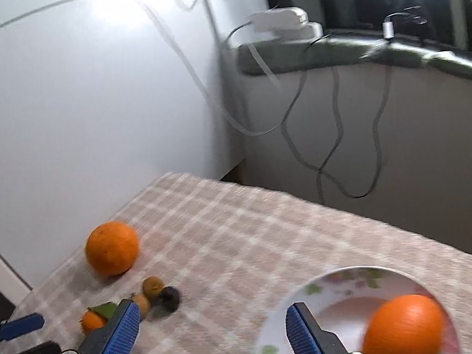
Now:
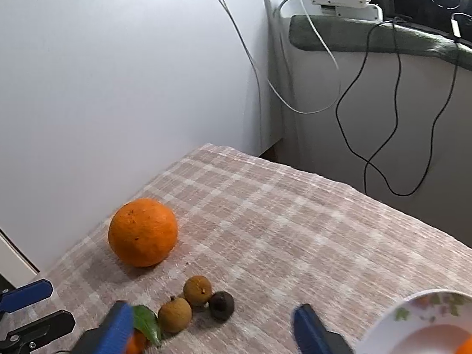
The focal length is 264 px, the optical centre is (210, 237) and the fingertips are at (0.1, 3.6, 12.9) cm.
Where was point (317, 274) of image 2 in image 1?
[248, 268]
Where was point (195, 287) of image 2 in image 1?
[148, 284]
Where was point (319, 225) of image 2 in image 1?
[254, 229]
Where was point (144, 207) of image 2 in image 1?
[111, 227]
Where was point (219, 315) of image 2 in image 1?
[169, 305]
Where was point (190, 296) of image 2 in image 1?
[146, 292]
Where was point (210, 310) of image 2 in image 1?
[163, 302]
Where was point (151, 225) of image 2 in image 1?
[116, 241]
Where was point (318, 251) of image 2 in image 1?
[250, 250]
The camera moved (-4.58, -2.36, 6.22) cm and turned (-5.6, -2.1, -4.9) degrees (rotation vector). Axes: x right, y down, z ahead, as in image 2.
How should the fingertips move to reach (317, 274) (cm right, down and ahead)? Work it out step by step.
Same point in image 1: (248, 268)
Lens distortion: too large to triangulate
Estimated depth: about 22.2 cm
Right of the camera: about 9.5 cm
Down from the camera: about 3.3 cm
From the fingertips = (right, down, depth) - fingertips = (9.5, 3.3, 22.2) - (0.1, 3.6, 12.9) = (9.4, -0.3, 9.3) cm
Between the fingers? no
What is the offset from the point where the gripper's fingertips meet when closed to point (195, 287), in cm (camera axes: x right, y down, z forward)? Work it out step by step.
Same point in image 1: (148, 284)
Lens distortion: small
Without the rotation = (148, 284) rotated by (5.6, 2.1, 4.9) degrees = (156, 253)
Shift in x = 156 - 195 = -39 px
Pixels from centre = 156 - 210 = -54 px
Depth = (focal length * move right - pixels from centre * move ahead) / shift = (264 * (-4.58) - (-54) * 6.22) / (-39) = (-1209.12 - (-335.88)) / (-39) = -873.24 / (-39) = 22.4 cm
Right of the camera = (x - centre x) * depth / focal length = (195 - 210) * 22.4 / 264 = -1.3 cm
Down from the camera = (y - centre y) * depth / focal length = (287 - 237) * 22.4 / 264 = 4.2 cm
From the fingertips = (right, down, depth) - fingertips = (-1.3, 4.2, 22.4) - (0.1, 3.6, 12.9) = (-1.4, 0.6, 9.5) cm
Between the fingers? no
